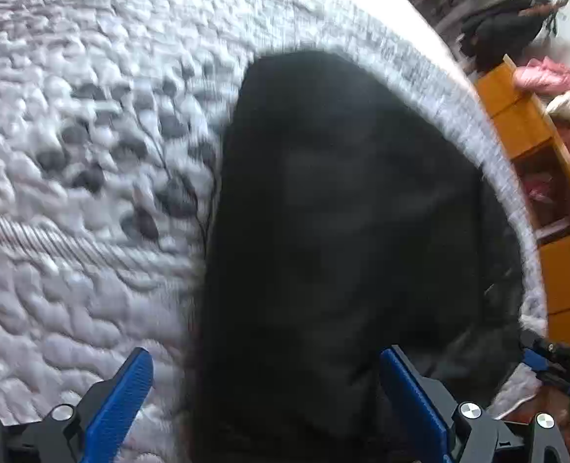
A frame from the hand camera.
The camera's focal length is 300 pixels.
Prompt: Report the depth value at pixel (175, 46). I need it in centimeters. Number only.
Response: 20.9

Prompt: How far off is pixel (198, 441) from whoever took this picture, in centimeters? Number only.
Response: 11.4

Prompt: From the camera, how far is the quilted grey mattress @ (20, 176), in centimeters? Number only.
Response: 12.4

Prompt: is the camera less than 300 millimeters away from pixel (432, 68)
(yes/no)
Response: No

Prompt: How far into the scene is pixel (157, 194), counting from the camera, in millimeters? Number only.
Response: 165

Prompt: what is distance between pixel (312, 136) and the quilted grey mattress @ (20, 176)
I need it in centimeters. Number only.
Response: 17.5

